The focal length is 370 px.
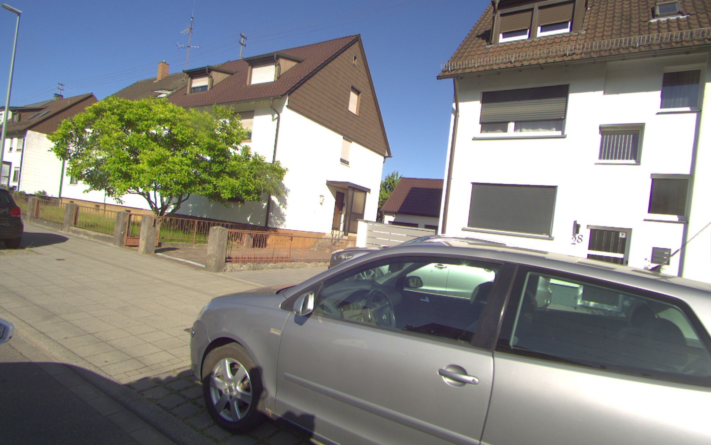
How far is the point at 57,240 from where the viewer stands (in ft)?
35.3

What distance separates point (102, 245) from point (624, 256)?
47.1 feet

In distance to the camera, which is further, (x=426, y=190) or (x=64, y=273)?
(x=426, y=190)

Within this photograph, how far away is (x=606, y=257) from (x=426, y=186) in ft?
61.6

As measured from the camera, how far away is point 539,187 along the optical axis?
406 inches

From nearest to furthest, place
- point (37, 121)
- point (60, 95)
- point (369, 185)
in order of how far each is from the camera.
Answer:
point (369, 185)
point (37, 121)
point (60, 95)

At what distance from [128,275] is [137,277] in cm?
19

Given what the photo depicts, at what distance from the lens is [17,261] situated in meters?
7.55

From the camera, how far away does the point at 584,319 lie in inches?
107

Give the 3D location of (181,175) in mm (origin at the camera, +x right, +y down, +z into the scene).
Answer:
(-5633, -1759, 11700)

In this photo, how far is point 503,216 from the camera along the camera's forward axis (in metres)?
10.8

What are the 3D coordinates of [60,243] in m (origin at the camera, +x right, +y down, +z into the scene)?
(-8.37, 0.31, 10.33)

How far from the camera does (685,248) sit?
8650 mm

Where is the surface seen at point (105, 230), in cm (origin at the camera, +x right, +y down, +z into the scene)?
(-881, -6, 1279)

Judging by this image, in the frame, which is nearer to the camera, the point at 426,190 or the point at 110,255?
the point at 110,255

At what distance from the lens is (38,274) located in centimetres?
655

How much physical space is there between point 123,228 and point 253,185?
12.9 feet

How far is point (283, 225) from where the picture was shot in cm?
1621

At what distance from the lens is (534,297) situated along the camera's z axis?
2.03m

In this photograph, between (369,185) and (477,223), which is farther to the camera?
(369,185)

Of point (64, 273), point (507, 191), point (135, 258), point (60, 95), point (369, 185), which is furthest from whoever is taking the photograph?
point (60, 95)

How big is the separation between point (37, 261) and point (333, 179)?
42.3 ft

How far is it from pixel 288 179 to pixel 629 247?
12.4m
